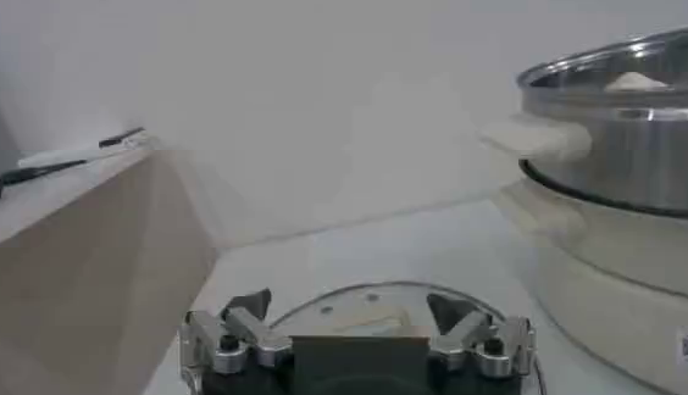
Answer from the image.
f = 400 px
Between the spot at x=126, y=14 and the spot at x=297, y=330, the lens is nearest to the spot at x=297, y=330.
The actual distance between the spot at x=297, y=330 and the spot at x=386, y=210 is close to 29 centimeters.
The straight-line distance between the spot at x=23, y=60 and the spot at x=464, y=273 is 71 centimeters.
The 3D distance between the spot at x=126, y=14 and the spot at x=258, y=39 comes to 19 centimeters.
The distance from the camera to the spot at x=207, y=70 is 60 centimeters.
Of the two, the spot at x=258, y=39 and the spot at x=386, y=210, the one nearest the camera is the spot at x=258, y=39.
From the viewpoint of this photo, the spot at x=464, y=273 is 48 centimeters away.
